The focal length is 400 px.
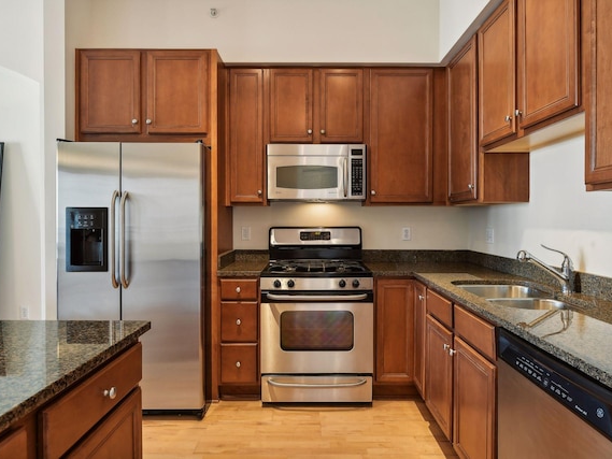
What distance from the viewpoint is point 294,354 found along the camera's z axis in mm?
2736

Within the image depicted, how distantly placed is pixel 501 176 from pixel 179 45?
8.26 feet

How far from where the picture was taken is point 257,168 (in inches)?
119

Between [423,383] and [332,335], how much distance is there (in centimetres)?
65

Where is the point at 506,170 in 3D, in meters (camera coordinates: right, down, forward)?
(1.22, -0.36, 2.42)

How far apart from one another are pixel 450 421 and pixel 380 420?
599mm

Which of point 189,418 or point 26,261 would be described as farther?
point 26,261

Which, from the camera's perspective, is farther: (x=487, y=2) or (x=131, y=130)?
(x=131, y=130)

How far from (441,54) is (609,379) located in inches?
102

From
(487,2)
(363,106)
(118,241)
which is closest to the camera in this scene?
(487,2)

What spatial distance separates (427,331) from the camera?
97.4 inches

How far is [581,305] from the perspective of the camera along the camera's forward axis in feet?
5.49

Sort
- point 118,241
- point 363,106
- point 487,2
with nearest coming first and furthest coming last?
1. point 487,2
2. point 118,241
3. point 363,106

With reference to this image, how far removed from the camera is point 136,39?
3090mm

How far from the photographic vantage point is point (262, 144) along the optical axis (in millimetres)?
3022

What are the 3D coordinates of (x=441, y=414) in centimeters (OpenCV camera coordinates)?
(76, 104, 222)

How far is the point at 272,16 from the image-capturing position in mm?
3082

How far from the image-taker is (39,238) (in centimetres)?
315

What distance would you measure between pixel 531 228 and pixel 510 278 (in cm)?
33

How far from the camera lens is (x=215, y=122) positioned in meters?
2.81

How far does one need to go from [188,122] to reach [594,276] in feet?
8.46

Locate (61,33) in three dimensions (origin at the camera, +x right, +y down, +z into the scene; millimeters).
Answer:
(-1683, -1349, 2790)
